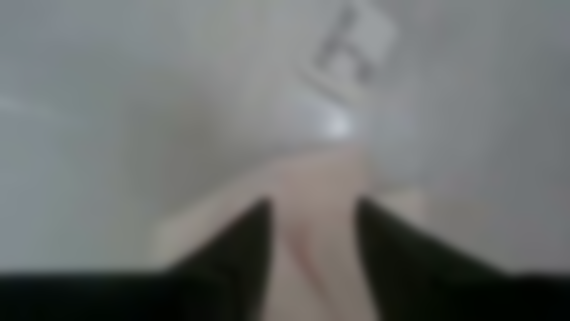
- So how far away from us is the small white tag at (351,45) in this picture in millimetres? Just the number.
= 156
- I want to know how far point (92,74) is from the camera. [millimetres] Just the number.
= 144
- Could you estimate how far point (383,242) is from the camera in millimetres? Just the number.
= 75
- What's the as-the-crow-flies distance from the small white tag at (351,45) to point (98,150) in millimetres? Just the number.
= 140
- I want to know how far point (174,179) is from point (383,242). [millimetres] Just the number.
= 112
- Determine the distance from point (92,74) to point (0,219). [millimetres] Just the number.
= 84
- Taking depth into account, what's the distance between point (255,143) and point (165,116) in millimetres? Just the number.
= 47
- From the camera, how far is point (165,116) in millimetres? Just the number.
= 149
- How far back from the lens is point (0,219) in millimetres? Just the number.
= 143
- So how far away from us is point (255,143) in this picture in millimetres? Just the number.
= 154
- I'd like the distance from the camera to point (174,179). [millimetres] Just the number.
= 152
